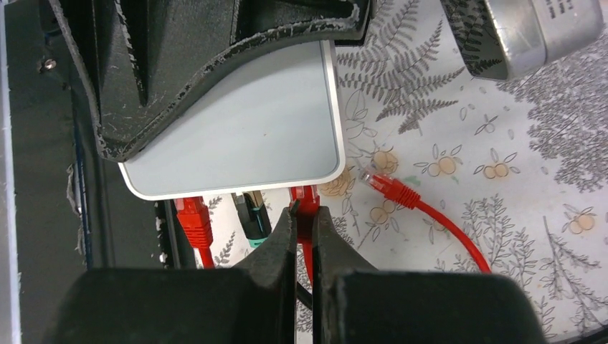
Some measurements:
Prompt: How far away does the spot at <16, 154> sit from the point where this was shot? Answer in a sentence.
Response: The depth is 0.263 m.

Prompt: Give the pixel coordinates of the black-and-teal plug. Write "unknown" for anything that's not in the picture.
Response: <252, 215>

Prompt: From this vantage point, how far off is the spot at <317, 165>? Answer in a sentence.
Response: The camera is 0.120 m from the spot at <317, 165>.

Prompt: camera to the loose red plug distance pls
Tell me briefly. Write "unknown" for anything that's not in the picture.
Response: About 0.224 m from the camera.

